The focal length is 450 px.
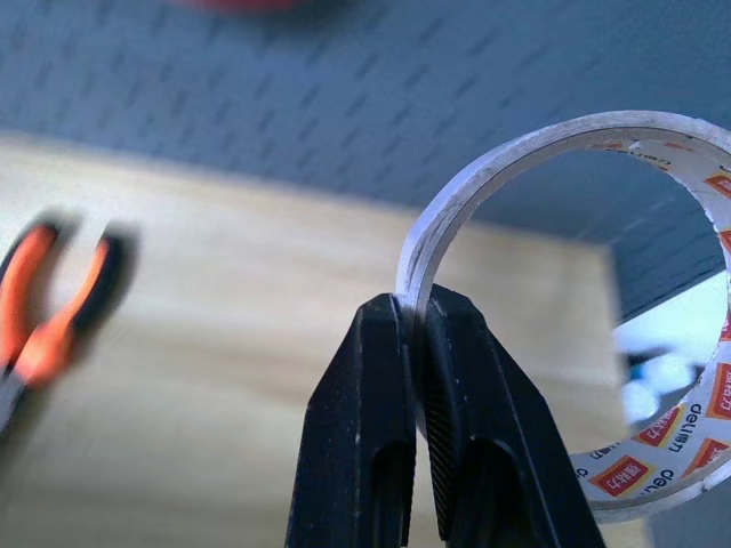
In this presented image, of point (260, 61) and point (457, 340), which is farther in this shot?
point (260, 61)

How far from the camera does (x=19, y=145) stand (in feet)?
0.95

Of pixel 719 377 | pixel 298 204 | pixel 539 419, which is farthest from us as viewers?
pixel 298 204

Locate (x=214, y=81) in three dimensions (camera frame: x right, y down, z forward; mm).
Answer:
(-74, -100, 232)

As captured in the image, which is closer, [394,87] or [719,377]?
[719,377]

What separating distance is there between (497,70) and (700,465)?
182 mm

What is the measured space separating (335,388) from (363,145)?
0.720ft

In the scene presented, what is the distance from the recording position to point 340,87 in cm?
23.2

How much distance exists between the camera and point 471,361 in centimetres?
7.0

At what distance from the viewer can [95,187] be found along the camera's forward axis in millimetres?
289

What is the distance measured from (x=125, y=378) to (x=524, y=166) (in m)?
0.23

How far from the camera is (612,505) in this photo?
99 millimetres

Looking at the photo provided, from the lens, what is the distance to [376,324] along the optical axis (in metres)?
0.08

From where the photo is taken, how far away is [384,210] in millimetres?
316

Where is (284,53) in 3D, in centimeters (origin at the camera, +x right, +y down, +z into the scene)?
(-3.5, -10.6, 21.6)

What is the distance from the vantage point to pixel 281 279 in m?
0.28

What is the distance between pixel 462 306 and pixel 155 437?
20.7 centimetres

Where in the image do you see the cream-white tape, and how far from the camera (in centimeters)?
(673, 446), 10.8 centimeters
